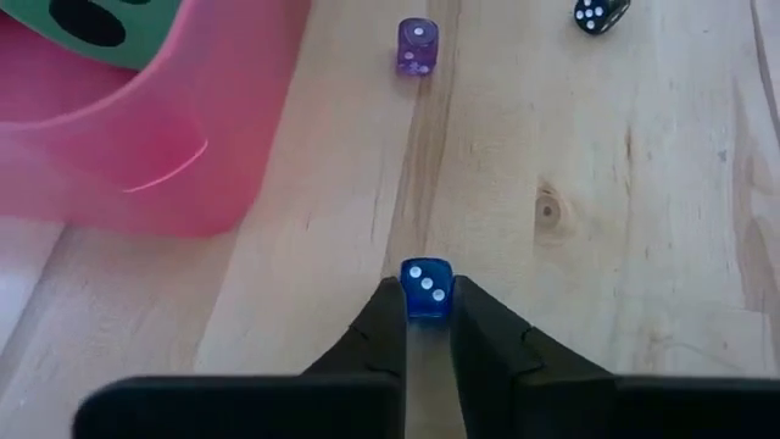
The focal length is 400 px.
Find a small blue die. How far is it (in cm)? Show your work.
Pixel: (427, 276)
Edge pixels: (426, 259), (426, 317)
Apparent span = 317 - 259 = 58 px
True span ≈ 1.5 cm
Depth = focal length · true span / apparent span = 400 · 1.5 / 58 = 10.3 cm
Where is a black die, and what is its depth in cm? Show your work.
Pixel: (605, 17)
Edge pixels: (574, 17), (620, 17)
Apparent span = 620 - 574 = 46 px
True span ≈ 1.6 cm
Depth = focal length · true span / apparent span = 400 · 1.6 / 46 = 13.9 cm
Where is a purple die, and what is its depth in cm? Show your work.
Pixel: (418, 29)
Edge pixels: (399, 46), (438, 46)
Apparent span = 438 - 399 = 39 px
True span ≈ 1.3 cm
Depth = focal length · true span / apparent span = 400 · 1.3 / 39 = 13.3 cm
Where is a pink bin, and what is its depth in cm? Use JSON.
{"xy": [134, 146], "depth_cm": 6.0}
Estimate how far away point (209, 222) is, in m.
0.10
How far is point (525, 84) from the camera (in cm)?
14.1
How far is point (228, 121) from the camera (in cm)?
8.6
